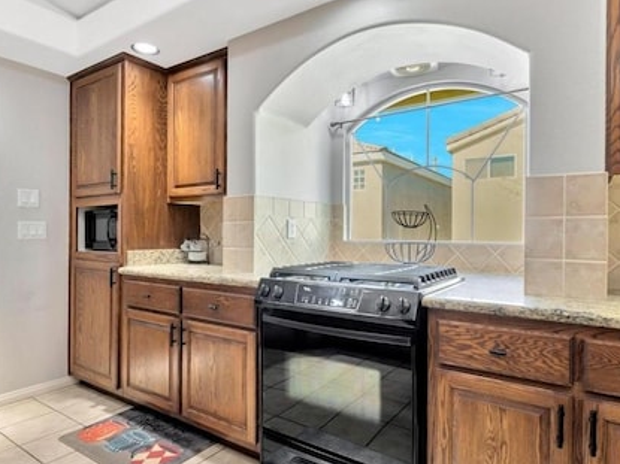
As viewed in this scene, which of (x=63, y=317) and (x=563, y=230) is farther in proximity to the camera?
(x=63, y=317)

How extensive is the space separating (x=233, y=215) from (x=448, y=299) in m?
1.47

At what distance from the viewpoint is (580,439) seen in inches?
47.4

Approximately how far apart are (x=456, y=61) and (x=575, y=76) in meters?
0.80

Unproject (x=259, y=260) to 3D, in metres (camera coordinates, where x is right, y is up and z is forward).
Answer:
(-0.29, -0.17, 2.43)

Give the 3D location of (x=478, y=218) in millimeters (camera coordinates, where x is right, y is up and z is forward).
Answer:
(989, 76, 2363)

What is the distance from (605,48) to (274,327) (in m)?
1.70

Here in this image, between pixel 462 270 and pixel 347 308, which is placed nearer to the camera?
pixel 347 308

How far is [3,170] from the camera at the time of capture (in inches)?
112

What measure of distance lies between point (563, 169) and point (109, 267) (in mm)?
2711

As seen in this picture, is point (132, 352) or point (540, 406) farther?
point (132, 352)

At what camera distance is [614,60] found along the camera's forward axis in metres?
1.42

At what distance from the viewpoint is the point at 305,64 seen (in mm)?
2202

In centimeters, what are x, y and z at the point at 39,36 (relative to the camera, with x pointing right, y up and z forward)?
(-160, 116, 255)

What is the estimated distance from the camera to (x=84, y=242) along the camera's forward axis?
3169 mm

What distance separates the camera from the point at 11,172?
288 cm

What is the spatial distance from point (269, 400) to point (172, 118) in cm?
206

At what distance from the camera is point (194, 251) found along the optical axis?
3.06 meters

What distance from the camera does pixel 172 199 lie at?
3018 millimetres

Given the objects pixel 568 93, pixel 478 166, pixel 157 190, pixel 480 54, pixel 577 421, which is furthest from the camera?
pixel 157 190

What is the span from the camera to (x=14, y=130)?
9.49 feet

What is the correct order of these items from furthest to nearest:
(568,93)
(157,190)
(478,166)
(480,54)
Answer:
(157,190) → (478,166) → (480,54) → (568,93)

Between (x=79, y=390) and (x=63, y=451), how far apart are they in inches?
36.9
